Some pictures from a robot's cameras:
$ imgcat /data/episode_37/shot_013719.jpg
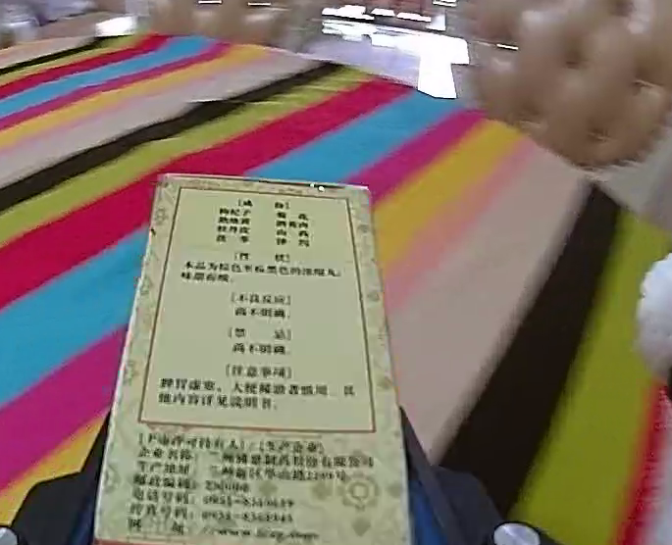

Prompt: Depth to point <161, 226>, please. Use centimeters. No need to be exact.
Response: 13 cm.

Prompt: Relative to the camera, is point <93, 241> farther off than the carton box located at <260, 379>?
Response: Yes.

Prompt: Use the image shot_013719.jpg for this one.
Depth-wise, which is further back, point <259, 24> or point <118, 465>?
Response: Point <259, 24>.

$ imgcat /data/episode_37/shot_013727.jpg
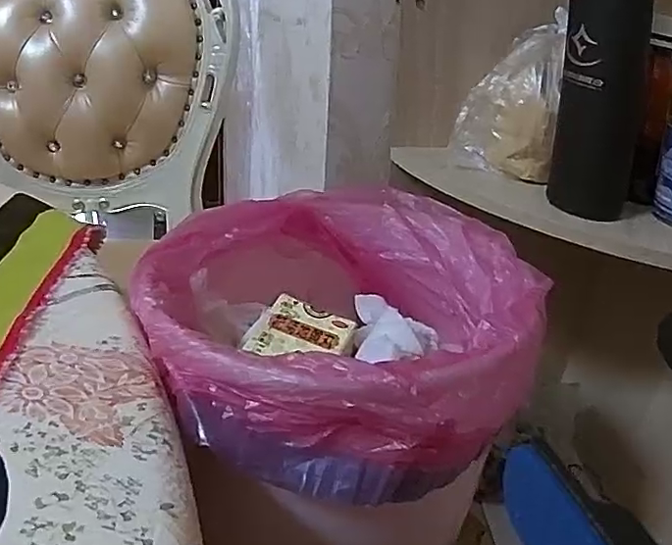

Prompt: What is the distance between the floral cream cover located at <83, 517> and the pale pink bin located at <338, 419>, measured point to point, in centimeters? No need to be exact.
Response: 11 cm.

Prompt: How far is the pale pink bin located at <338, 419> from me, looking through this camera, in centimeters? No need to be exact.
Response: 25 cm.

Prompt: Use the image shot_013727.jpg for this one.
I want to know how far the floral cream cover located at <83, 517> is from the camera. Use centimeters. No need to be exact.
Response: 19 cm.

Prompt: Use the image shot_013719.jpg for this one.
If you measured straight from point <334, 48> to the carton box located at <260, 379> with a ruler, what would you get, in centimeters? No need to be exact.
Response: 411 cm.

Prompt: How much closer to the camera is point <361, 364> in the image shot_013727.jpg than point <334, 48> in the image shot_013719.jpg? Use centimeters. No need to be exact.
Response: 366 cm.

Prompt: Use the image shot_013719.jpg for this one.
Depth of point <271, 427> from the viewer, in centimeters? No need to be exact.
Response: 10 cm.

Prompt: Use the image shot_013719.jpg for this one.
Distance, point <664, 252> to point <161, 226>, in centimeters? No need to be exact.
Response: 41 cm.

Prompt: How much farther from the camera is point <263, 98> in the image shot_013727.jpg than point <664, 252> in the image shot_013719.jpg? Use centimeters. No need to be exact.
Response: 46 cm.

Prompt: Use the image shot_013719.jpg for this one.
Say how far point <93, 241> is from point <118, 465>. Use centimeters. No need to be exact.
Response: 31 cm.

